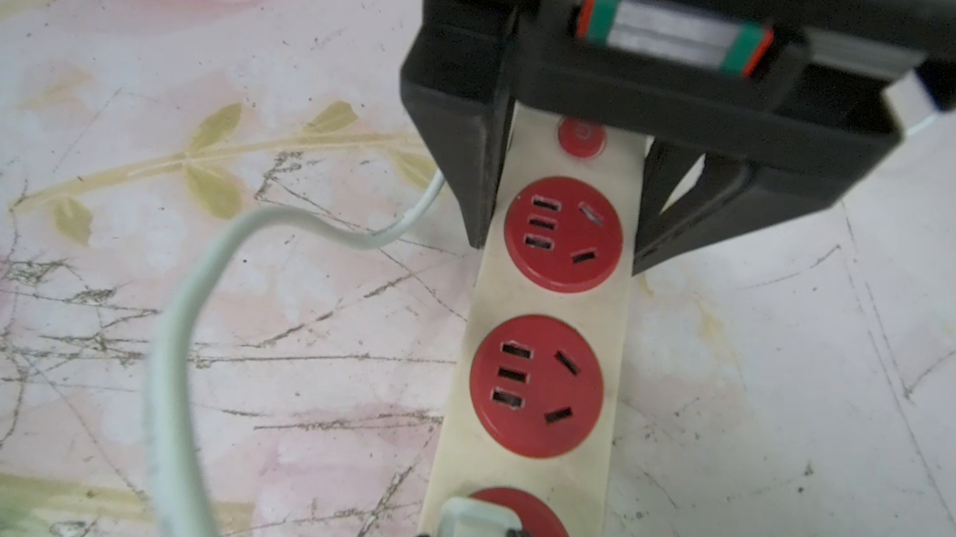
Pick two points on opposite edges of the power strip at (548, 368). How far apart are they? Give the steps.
Real span ≈ 4.7 cm
Edge pixels: (458, 358), (619, 377)
Span in pixels = √((619 − 458)² + (377 − 358)²) = 162 px
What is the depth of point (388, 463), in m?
0.146
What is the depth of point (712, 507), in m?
0.146
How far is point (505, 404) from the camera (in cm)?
11.9
